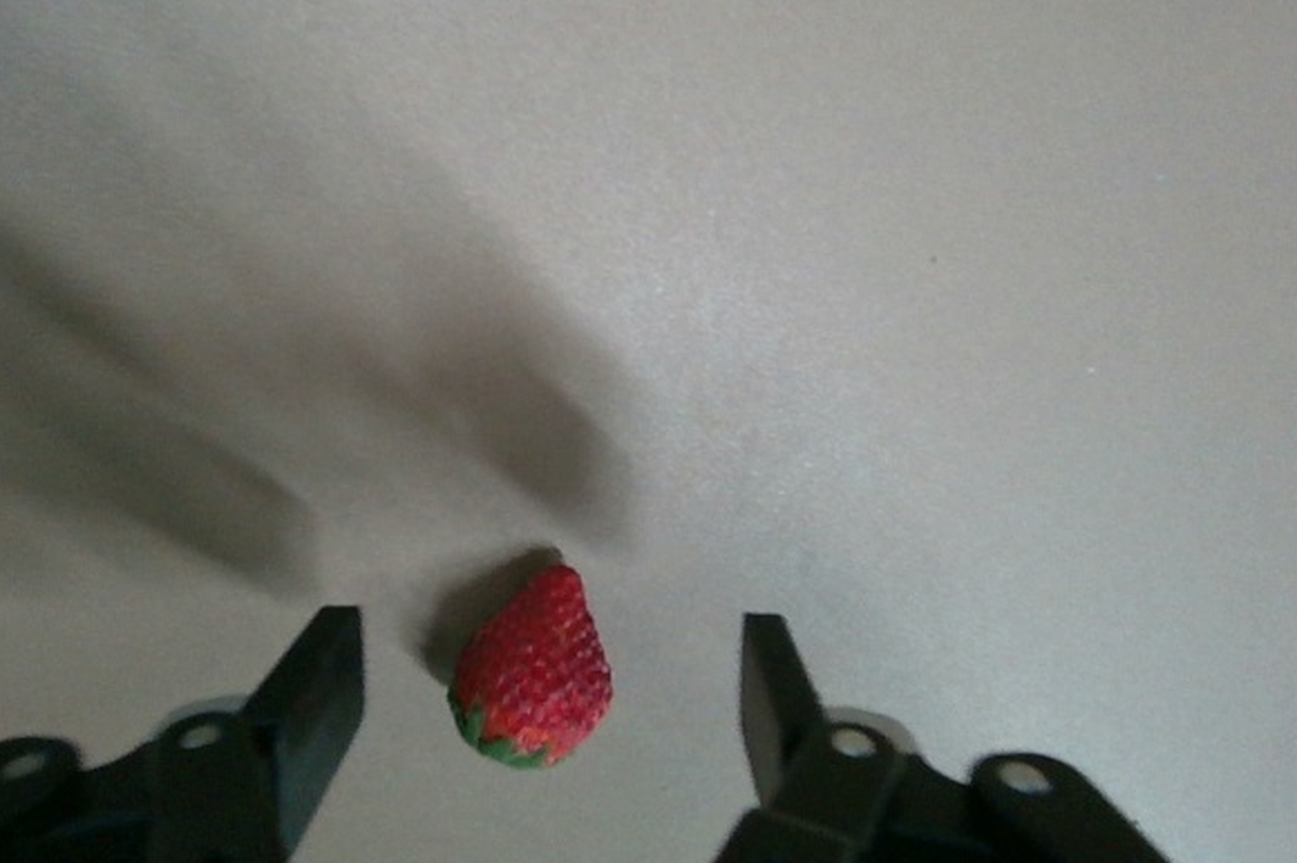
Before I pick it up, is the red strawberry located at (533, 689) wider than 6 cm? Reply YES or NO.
NO
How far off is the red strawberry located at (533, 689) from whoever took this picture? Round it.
17 cm
